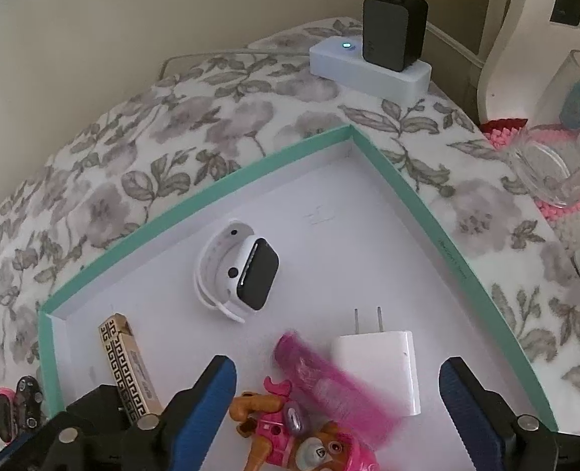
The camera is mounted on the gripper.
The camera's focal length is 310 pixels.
how far away is pixel (107,319) from the camera in this shot
Round it. 19 centimetres
how far away is pixel (271,406) from the camera in this shot
Round it. 13 centimetres
how far away is pixel (519,253) from the camera in this shot
Round it. 16 centimetres
how far away is pixel (352,423) from the camera in this shot
Round it. 12 centimetres
how far away is pixel (365,268) from the camera in this shot
Round it. 18 centimetres
